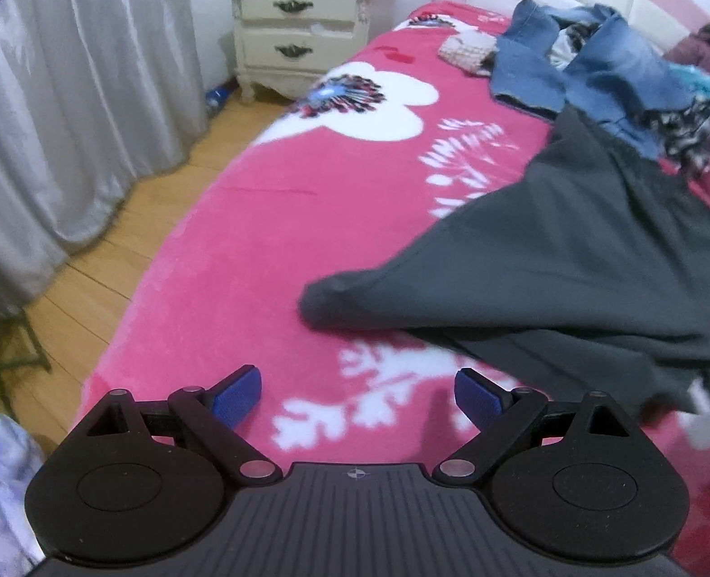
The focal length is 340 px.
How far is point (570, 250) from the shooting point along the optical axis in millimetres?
219

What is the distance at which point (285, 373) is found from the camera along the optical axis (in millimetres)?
168

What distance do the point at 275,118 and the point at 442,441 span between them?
4.296 ft

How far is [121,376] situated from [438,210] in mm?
239

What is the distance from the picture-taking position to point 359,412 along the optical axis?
0.527 feet

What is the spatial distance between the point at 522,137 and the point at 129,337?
427 mm

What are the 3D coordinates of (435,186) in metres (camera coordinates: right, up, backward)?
(0.064, 0.082, -0.258)

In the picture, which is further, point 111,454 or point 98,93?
point 98,93

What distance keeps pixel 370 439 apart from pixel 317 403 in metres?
0.031

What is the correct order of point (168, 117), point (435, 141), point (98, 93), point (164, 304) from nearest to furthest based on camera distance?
point (164, 304)
point (435, 141)
point (98, 93)
point (168, 117)

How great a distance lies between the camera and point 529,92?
1.311 ft

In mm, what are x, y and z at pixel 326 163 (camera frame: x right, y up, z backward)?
(-23, 102, -263)

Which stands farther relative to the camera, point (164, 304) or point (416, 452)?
point (164, 304)

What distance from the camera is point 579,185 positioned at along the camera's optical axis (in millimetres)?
260

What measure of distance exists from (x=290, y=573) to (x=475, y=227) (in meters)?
0.205

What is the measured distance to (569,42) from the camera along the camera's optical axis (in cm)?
38.4

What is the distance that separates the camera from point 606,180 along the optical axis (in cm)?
27.3

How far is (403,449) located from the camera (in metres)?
0.151

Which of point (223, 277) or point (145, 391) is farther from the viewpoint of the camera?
point (223, 277)

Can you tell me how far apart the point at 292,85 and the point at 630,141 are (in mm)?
1157

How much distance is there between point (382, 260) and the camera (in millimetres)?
211

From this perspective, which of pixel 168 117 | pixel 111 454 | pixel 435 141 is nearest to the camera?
pixel 111 454

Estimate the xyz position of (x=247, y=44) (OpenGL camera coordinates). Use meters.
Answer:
(-0.410, 0.930, -0.999)
